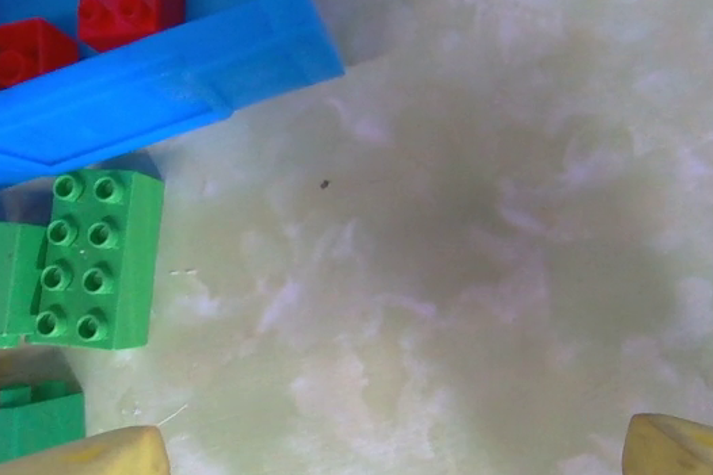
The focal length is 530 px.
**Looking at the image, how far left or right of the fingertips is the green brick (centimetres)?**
left by 10.5

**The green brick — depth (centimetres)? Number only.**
18.4

